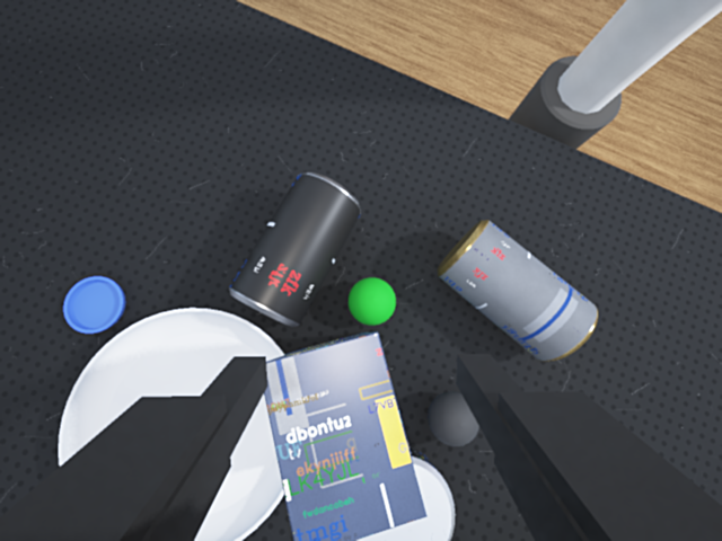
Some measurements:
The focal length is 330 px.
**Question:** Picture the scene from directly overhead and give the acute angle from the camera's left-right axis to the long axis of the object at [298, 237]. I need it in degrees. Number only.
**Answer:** 62

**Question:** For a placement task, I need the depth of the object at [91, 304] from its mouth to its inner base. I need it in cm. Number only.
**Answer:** 0.6

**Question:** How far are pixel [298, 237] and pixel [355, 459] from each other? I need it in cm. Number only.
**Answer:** 16.2

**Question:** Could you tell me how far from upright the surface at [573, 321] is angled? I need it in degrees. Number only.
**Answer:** 85

